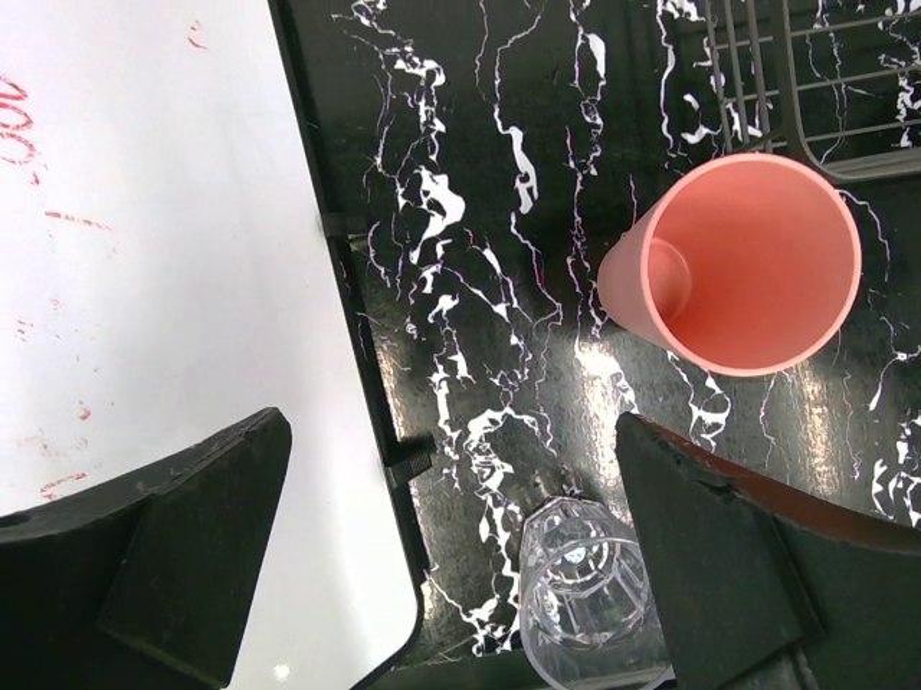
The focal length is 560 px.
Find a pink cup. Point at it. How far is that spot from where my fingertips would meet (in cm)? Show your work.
Where the fingertips would meet: at (455, 423), depth ≈ 14.9 cm
Pink cup: at (737, 273), depth ≈ 28.9 cm
Ahead = object depth − fingertip depth = 28.9 − 14.9 = 14.0 cm
Right of the fingertips ≈ 14.4 cm
Down from the fingertips ≈ -5.9 cm
Distance = √(ahead² + right² + down²) = √(14.0² + 14.4² + (-5.9)²) = 20.9 cm
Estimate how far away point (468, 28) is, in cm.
33.6
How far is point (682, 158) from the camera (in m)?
0.342
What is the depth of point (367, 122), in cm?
33.9
